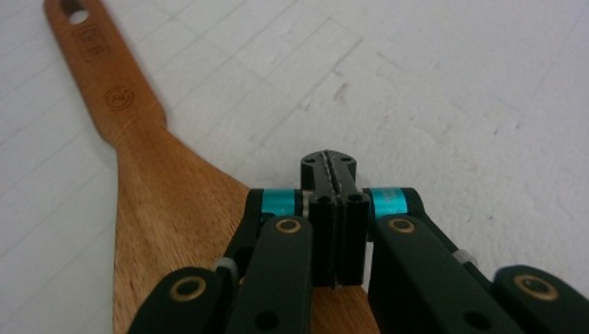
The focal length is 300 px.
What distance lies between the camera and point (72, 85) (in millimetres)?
128

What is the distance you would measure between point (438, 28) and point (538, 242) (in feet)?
0.331

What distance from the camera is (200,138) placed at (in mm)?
119

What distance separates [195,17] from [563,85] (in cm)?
16.8

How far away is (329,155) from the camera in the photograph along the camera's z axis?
0.097 meters

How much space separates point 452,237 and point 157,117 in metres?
0.121

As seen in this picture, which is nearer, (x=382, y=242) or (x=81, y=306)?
(x=382, y=242)

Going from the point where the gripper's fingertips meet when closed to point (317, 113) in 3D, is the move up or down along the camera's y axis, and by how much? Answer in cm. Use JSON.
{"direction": "up", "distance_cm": 3.0}

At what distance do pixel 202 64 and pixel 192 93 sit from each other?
1.6 cm

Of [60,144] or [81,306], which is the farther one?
[60,144]

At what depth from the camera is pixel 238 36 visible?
0.454ft

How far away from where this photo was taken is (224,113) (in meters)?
0.123

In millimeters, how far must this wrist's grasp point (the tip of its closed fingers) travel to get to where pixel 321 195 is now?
35

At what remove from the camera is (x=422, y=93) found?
0.128 metres

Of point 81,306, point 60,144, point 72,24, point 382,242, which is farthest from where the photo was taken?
point 72,24

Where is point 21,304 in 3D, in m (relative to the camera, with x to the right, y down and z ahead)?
(-0.088, 0.044, 0.097)

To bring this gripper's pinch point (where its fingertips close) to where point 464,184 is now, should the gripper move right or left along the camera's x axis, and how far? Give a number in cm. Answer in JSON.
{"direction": "right", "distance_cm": 5.5}

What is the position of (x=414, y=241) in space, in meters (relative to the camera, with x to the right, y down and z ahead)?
(0.025, 0.016, 0.063)

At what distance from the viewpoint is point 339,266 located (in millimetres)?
78

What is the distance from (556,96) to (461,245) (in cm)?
8.2

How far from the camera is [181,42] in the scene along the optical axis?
0.137 meters

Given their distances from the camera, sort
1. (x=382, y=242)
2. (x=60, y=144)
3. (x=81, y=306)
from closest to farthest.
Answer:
(x=382, y=242)
(x=81, y=306)
(x=60, y=144)

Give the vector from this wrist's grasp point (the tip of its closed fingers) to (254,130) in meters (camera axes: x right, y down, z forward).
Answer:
(-0.025, -0.023, 0.008)

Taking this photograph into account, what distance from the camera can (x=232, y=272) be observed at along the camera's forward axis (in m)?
0.066

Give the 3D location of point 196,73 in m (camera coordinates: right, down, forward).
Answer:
(-0.042, -0.041, 0.131)

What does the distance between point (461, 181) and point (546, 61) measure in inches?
3.01

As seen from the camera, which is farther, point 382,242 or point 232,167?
point 232,167
